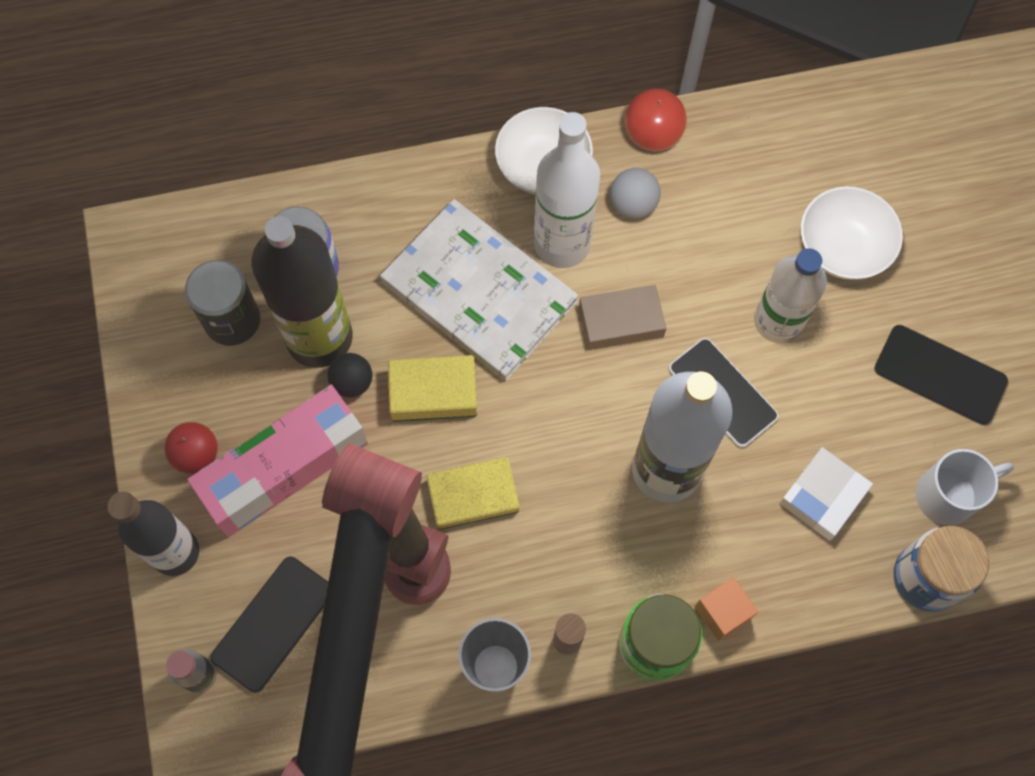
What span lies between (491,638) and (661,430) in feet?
1.09

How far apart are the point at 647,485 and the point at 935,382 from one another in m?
0.40

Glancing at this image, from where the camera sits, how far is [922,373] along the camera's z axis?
1.67m

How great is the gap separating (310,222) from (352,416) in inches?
9.90

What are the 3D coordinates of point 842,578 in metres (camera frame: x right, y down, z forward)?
(0.395, 0.233, 1.588)

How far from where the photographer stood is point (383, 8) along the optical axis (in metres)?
2.71

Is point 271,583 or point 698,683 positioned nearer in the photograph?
point 271,583

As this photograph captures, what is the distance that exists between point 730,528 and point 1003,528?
337 mm

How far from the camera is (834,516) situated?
1.58 meters

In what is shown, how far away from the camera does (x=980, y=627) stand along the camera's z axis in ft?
7.51

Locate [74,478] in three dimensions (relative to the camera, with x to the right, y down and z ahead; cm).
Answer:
(-80.4, 16.4, 236.8)

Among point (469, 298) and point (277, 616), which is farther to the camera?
point (469, 298)

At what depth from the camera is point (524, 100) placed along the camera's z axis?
8.647 feet

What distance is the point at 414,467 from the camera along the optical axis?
5.351 feet

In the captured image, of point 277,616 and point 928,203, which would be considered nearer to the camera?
point 277,616

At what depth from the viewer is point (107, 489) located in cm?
236.2

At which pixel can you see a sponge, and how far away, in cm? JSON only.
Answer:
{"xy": [432, 388], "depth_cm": 162.5}

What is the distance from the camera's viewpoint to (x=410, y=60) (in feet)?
8.74
